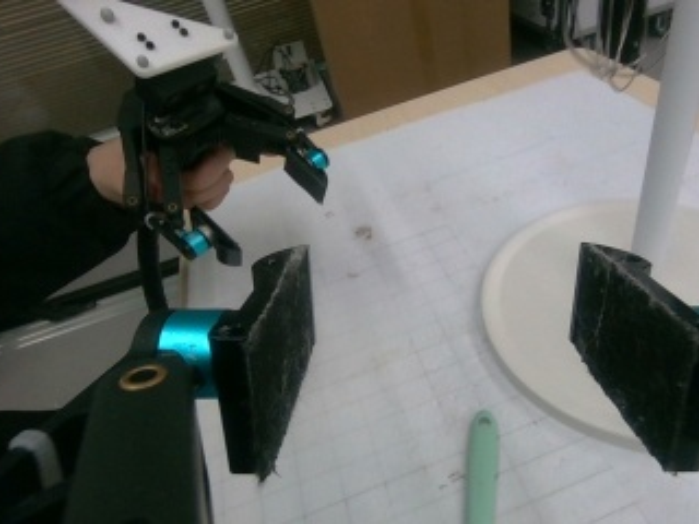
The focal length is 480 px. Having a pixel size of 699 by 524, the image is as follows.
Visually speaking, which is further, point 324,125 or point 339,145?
point 324,125

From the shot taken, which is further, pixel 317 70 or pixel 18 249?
pixel 317 70

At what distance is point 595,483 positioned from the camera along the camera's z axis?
0.777 ft

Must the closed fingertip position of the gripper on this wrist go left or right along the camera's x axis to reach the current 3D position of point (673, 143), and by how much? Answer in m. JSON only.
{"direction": "right", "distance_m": 0.139}

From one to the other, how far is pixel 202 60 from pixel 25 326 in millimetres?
1621

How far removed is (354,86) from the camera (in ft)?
6.172

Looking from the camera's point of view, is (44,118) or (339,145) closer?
(339,145)

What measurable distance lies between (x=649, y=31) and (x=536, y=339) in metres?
2.387

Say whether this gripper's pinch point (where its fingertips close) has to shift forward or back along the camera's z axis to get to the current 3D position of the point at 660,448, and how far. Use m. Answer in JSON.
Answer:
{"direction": "back", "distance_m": 0.040}

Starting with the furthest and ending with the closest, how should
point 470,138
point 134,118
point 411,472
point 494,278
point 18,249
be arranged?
point 470,138
point 18,249
point 494,278
point 134,118
point 411,472

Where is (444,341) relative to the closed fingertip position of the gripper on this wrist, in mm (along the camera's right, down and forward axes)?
(47, 50, 218)

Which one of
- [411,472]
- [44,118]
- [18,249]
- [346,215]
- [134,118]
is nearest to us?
[411,472]

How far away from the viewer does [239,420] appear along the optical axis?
73mm

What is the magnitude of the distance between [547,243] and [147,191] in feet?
0.926

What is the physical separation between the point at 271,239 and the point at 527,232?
241 millimetres

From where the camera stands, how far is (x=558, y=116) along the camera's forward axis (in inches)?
19.95

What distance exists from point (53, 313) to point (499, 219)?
1570 millimetres

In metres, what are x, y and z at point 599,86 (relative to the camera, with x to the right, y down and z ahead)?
(0.295, -0.208, 0.532)

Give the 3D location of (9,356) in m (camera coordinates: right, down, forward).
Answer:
(-1.000, 0.282, 1.504)

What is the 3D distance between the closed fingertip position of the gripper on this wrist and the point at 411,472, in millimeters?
196

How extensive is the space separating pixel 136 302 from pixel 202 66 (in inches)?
53.83

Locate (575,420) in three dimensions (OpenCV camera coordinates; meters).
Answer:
(0.127, 0.089, 0.254)

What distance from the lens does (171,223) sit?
295mm

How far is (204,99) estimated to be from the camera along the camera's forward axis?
0.323 m

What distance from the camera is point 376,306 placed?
14.58 inches

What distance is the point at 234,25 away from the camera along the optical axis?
7.575 feet

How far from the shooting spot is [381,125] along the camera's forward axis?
622mm
